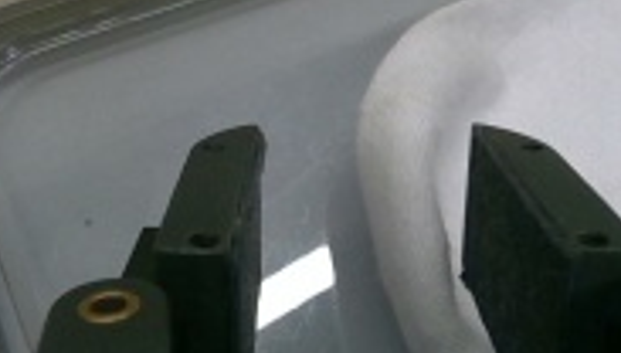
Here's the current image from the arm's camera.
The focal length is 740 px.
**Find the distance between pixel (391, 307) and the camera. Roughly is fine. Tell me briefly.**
Depth: 13 cm.

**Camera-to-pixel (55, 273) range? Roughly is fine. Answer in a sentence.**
It's 12 cm away.

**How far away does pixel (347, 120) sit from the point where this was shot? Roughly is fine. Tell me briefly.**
About 15 cm from the camera.

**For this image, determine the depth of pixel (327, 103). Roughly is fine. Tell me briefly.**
Around 15 cm.

